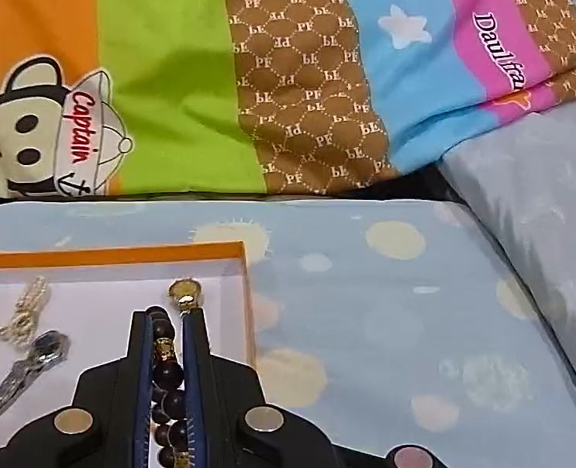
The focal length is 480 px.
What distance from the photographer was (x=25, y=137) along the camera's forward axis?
0.447 metres

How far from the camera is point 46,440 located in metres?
0.067

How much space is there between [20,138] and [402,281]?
15.87 inches

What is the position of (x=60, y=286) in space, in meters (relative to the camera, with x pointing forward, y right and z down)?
(0.330, -0.169, 0.041)

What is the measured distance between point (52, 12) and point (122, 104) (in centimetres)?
13.9

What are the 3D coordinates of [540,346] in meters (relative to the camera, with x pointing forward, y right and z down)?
(0.301, 0.184, 0.079)

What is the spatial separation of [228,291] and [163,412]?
0.223 meters

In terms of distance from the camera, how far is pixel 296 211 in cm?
43.1

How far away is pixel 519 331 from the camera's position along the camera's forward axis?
31.3 cm

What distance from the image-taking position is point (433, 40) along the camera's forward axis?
51.6 centimetres

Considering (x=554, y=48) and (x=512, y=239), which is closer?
(x=512, y=239)

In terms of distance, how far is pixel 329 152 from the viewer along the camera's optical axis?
1.559ft

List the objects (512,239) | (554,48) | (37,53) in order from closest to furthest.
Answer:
(512,239) → (37,53) → (554,48)

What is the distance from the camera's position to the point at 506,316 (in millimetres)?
326

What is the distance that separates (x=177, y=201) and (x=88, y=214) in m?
0.085

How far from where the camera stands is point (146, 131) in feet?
1.624

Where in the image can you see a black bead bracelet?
[171, 404]

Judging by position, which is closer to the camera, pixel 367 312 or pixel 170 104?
pixel 367 312
